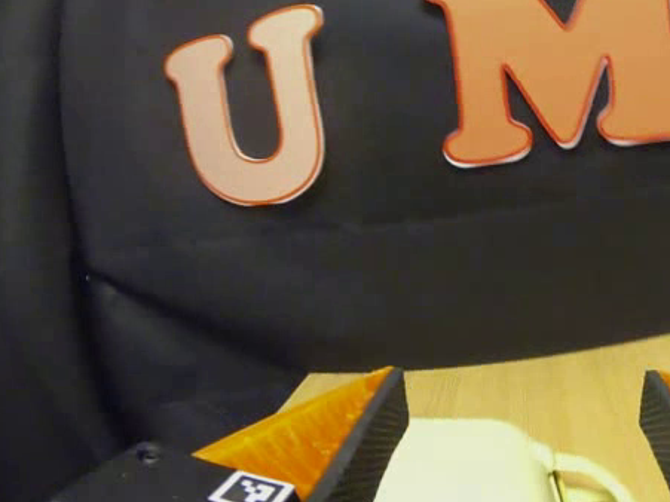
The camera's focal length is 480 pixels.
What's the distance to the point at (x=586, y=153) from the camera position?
58.3 cm

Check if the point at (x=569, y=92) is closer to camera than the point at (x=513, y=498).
No

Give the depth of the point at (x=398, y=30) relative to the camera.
60.8 cm

